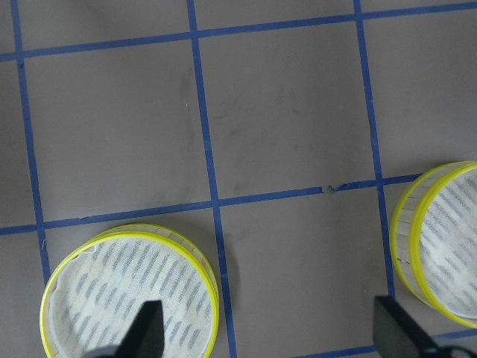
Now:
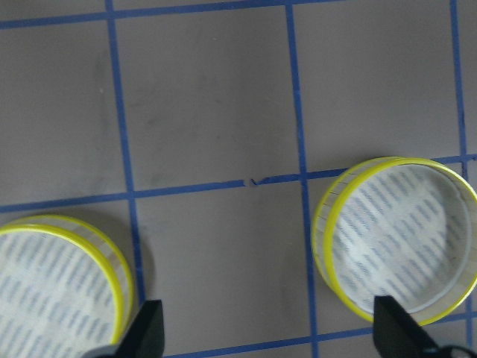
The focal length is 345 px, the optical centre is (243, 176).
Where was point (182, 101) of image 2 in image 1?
[262, 113]
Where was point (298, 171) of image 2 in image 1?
[374, 178]
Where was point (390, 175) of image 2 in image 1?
[467, 179]
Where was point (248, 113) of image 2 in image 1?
[325, 122]
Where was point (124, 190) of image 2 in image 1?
[209, 199]
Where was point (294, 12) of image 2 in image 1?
[365, 26]
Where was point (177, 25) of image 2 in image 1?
[256, 42]
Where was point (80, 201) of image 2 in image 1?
[166, 210]
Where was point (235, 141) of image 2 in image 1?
[313, 149]
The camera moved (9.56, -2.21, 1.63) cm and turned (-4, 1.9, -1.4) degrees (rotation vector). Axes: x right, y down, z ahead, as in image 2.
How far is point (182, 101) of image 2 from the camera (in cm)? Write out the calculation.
Same point in image 1: (262, 113)
Lens distortion: small
With the camera's turn undone = (262, 113) rotated by (4, -1.9, 1.4) degrees = (253, 88)
Shift in x = 253 - 182 = 71 px
Pixels from centre = 253 - 243 = 10 px
Depth = (focal length · move right - pixels from centre · move ahead) / shift = (345 · 9.56 - 10 · 1.63) / 71 = (3298.2 - 16.3) / 71 = 3281.9 / 71 = 46.2 cm
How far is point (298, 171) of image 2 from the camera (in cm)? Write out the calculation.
Same point in image 1: (374, 178)
Lens distortion: small
With the camera's turn undone = (374, 178) rotated by (4, -1.9, 1.4) degrees = (361, 157)
Shift in x = 361 - 298 = 63 px
Pixels from centre = 361 - 243 = 118 px
Depth = (focal length · move right - pixels from centre · move ahead) / shift = (345 · 9.56 - 118 · 1.63) / 63 = (3298.2 - 192.34) / 63 = 3105.86 / 63 = 49.3 cm
